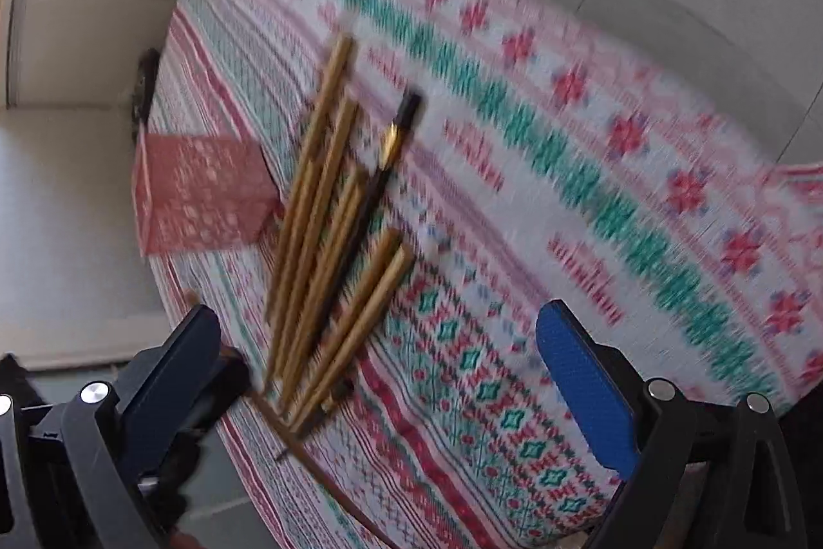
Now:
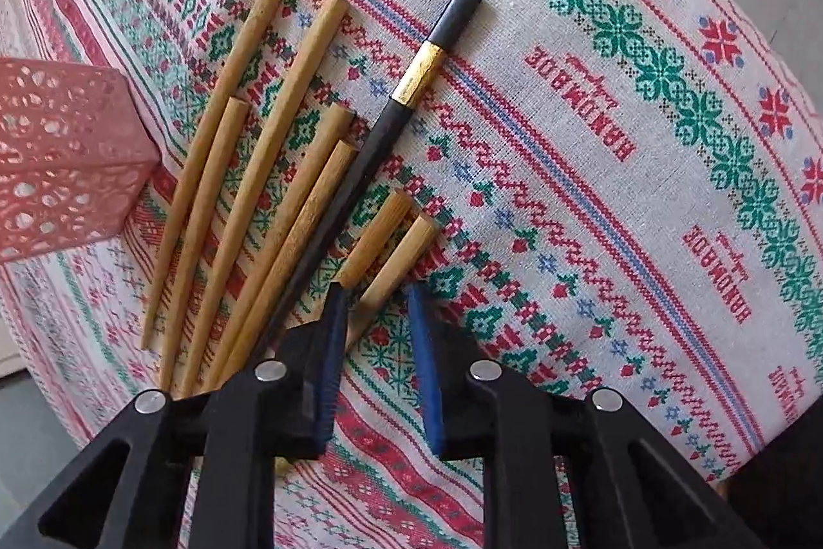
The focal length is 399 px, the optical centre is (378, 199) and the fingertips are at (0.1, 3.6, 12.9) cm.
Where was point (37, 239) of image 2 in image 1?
[199, 243]
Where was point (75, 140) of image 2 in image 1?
[224, 184]
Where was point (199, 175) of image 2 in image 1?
[296, 207]
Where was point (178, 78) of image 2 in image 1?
[286, 147]
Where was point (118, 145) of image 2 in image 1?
[253, 188]
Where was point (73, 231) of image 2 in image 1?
[224, 239]
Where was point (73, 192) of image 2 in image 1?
[224, 216]
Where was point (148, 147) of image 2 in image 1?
[272, 189]
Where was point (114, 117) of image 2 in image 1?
[251, 170]
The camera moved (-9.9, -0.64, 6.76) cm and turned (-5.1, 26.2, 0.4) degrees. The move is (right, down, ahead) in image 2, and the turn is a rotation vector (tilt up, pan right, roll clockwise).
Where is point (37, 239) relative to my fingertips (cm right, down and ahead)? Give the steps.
Same point in image 1: (199, 243)
Lens distortion: too large to triangulate
Depth: about 14.0 cm
Right of the camera: about -16.7 cm
Down from the camera: about 1.9 cm
Offset = (right, down, depth) - fingertips = (-16.7, 1.9, 14.0) - (0.1, 3.6, 12.9) = (-16.8, -1.7, 1.1) cm
Between the fingers? no
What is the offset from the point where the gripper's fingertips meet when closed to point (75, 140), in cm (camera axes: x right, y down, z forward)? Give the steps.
Same point in image 1: (224, 184)
Lens distortion: too large to triangulate
Depth: about 13.5 cm
Right of the camera: about -13.2 cm
Down from the camera: about -2.6 cm
Offset = (right, down, depth) - fingertips = (-13.2, -2.6, 13.5) - (0.1, 3.6, 12.9) = (-13.3, -6.2, 0.6) cm
Between the fingers? no
